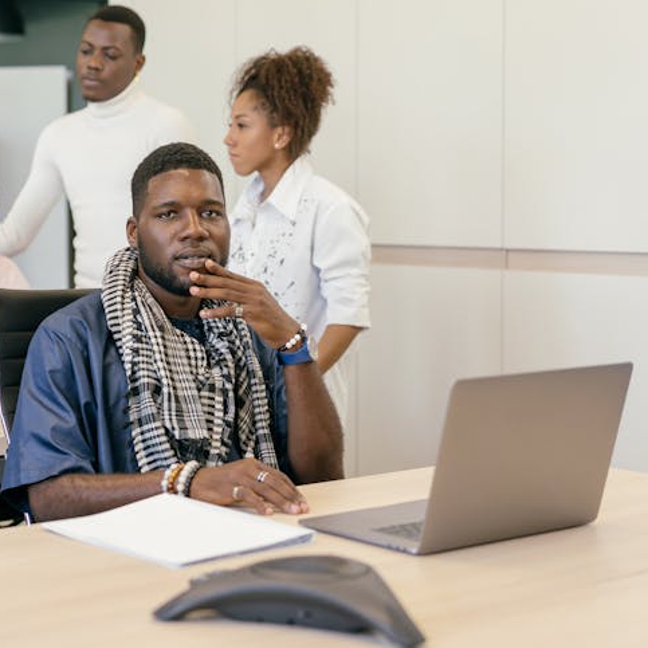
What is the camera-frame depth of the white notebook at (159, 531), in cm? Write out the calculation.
Edge pixels: (41, 526), (311, 537)
Real size across the view ≈ 37.6 cm
Size in the image = sqrt((311 - 41)^2 + (537 - 526)^2) = 270 px
Focal length ≈ 1370 px
Distance from the camera = focal length * real size / size in the image = 1370 * 37.6 / 270 = 190.8 cm
